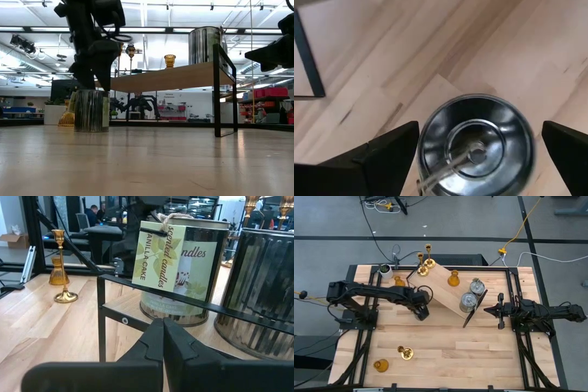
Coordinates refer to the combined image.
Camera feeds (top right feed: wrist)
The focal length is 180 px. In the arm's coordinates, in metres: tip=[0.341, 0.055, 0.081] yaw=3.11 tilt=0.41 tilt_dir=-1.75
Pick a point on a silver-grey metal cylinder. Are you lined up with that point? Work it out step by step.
Silver-grey metal cylinder: pixel (476, 144)
Going straight down, the gripper lands at: (481, 129)
Error right in the image ≈ -0.004 m
Error up in the image ≈ -0.009 m
Image right, in the arm's axes = (cos(yaw), sin(yaw)) = (cos(3.11), sin(3.11)) = (-1.000, 0.032)
Image up, in the arm's axes = (-sin(yaw), cos(yaw)) = (-0.032, -1.000)
Move = error right * image right + error up * image up = -0.004 * (-1.000, 0.032) + (-0.009) * (-0.032, -1.000) = (0.004, 0.009) m
New position = tip + move = (0.341, 0.055) + (0.004, 0.009) = (0.345, 0.064) m
Length of the move = sqrt(0.004^2 + 0.009^2) = 0.010 m
Lined up (within 0.02 m)? 0.010 < 0.02, so yes
